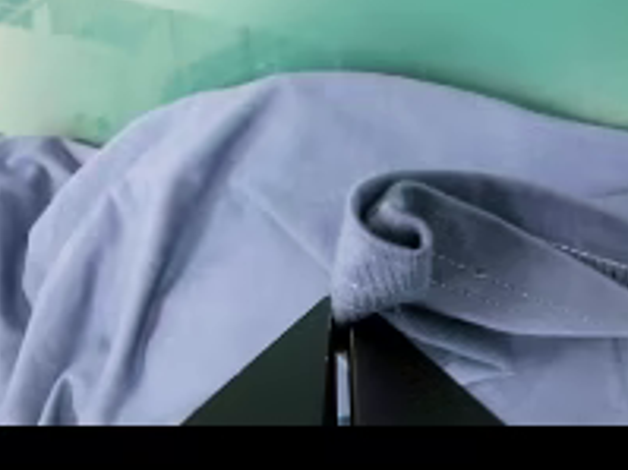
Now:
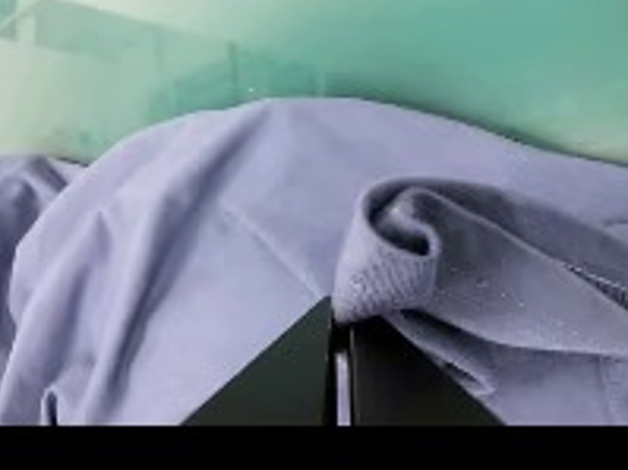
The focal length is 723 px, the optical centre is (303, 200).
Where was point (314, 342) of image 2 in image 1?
on the gripper
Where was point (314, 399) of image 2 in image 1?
on the gripper
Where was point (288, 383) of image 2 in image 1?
on the gripper
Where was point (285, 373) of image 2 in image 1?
on the gripper
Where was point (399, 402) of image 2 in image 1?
on the gripper
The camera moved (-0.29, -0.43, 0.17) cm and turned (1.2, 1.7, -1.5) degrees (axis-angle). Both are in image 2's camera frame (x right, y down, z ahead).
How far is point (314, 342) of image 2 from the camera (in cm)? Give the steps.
In image 1: it moves with the camera, so can't triangulate
Depth ≈ 16.3 cm
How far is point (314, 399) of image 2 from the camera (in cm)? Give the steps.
In image 1: it moves with the camera, so can't triangulate
Depth ≈ 14.0 cm
